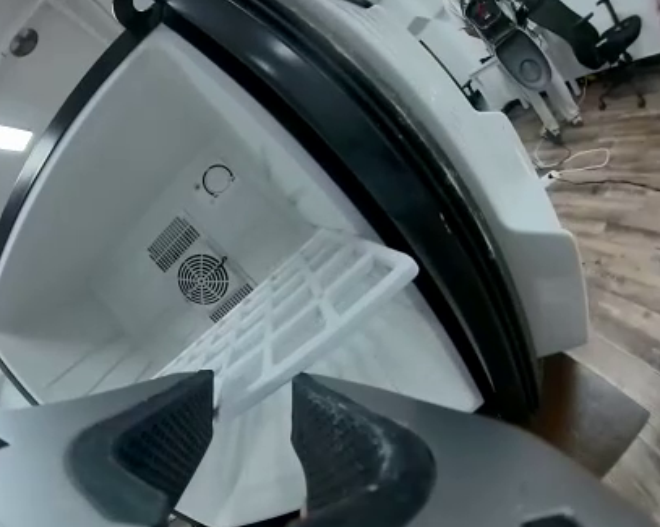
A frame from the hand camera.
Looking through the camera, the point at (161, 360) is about 33.6 centimeters away.
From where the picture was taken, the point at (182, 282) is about 32.4 centimeters away.
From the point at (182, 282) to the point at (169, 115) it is 24.3 centimeters.
